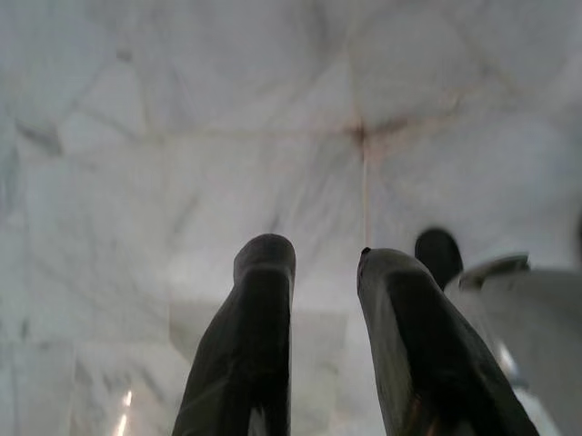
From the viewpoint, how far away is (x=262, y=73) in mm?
668

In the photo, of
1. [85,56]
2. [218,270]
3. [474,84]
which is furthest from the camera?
[85,56]

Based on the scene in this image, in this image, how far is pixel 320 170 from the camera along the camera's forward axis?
2.174ft

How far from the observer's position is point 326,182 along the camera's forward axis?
662 millimetres

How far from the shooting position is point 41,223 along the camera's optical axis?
2.695 feet

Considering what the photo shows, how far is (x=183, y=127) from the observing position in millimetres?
715

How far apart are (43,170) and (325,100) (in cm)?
65.2

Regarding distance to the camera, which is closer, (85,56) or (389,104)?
(389,104)

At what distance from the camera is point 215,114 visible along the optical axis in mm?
694

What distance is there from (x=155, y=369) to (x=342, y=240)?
0.478 metres

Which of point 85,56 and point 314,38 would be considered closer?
point 314,38

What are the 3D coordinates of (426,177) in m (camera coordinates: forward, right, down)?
(0.631, 0.226, -0.070)

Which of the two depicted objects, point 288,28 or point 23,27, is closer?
point 288,28

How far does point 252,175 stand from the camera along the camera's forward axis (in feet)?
2.257

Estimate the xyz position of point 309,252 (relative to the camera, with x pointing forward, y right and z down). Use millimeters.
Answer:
(678, 27, 62)

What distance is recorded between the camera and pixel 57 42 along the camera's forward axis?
838 mm

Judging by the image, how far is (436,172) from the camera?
62.8 cm

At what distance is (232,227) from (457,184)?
41.0 cm

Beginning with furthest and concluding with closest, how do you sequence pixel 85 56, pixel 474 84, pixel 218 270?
pixel 85 56 > pixel 218 270 > pixel 474 84

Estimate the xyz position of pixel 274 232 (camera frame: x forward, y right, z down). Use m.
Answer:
(0.688, -0.039, 0.025)

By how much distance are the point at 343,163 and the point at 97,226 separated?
533 mm

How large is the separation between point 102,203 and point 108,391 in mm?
409

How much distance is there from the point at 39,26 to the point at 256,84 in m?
0.586
